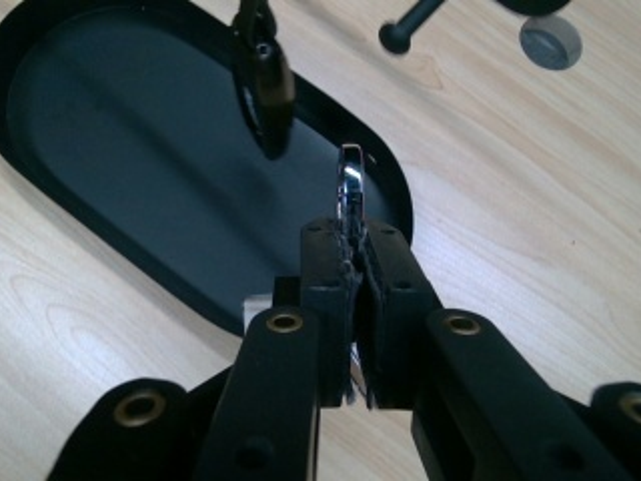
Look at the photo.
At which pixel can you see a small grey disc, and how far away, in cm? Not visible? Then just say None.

(549, 39), 33.8 centimeters

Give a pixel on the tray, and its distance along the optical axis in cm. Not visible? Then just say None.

(117, 129), 28.9 centimeters

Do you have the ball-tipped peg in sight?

yes

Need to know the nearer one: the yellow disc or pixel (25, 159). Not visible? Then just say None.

None

